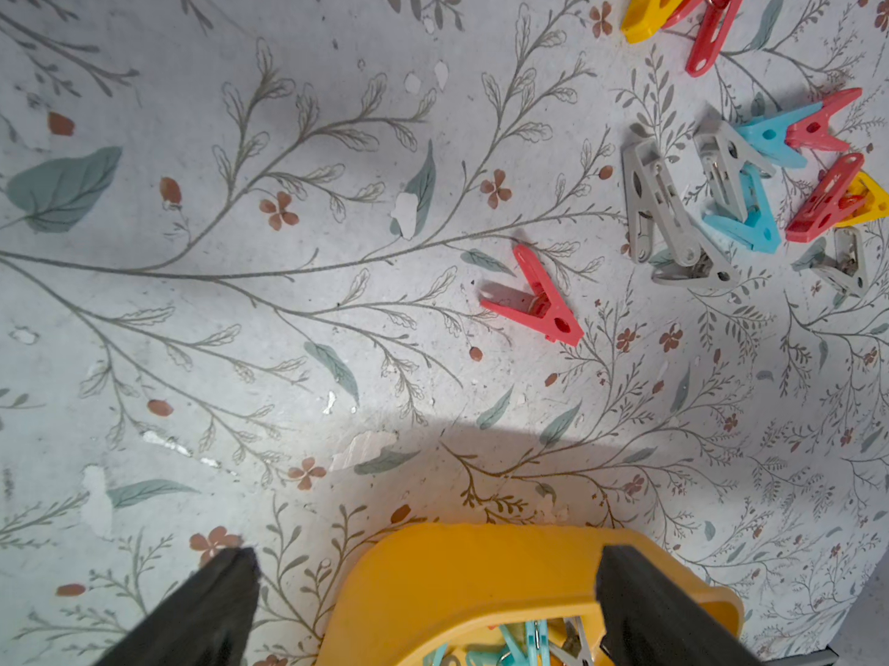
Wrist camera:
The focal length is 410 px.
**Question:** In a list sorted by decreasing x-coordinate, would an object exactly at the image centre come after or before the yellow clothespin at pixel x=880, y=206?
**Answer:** After.

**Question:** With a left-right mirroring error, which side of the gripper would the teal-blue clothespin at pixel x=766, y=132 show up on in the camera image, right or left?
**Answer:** Left.

